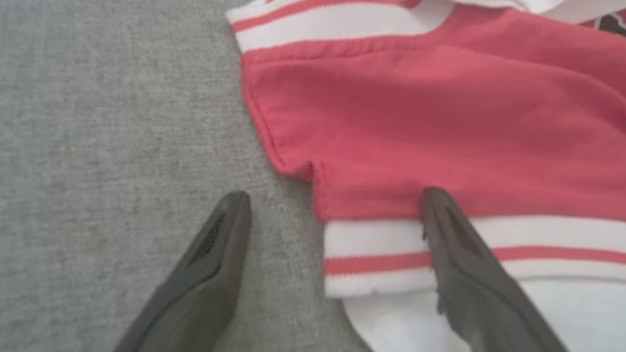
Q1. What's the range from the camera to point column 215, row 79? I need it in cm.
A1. The camera is 11.8 cm from point column 215, row 79.

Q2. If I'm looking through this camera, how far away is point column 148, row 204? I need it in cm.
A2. I'd say 9.8 cm.

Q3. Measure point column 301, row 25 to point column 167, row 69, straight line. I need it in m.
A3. Around 0.038 m.

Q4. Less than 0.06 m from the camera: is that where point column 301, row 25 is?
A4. No

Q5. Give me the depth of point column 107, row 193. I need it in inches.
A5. 3.8 in.

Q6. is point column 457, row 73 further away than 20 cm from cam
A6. No

